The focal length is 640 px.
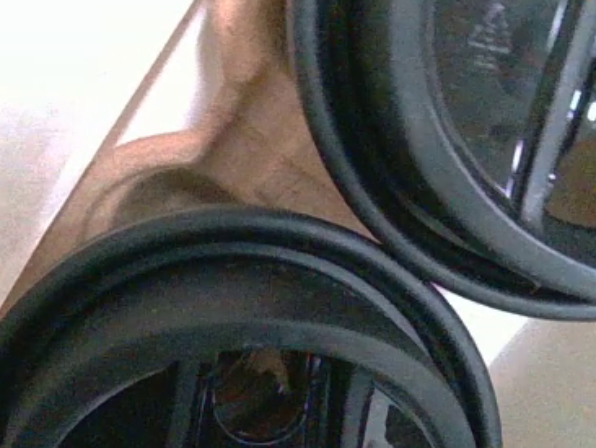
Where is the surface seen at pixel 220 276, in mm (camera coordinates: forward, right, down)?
(87, -11, 7)

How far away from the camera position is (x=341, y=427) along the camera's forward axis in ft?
0.278

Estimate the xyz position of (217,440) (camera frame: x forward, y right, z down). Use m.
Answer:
(0.085, -0.011, 0.029)

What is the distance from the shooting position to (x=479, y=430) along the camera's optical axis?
100 mm

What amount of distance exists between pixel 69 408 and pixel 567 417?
167mm

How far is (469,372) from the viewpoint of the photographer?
10.0cm

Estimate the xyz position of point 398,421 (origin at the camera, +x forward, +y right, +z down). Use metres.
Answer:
(0.087, 0.014, 0.027)

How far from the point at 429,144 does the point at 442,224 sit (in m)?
0.016

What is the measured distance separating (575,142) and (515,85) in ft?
0.044

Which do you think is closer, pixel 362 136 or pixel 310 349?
pixel 310 349

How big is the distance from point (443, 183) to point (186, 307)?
0.041m

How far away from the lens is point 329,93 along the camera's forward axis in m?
0.096

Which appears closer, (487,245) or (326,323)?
(326,323)

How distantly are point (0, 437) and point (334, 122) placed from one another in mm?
67

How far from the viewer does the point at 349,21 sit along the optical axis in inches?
3.71

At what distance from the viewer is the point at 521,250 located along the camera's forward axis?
0.326 ft

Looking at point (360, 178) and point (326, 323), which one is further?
point (360, 178)

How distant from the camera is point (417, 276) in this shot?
10.0 cm

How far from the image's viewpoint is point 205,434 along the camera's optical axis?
84 mm

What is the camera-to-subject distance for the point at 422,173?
9.4 cm

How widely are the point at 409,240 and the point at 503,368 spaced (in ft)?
0.387
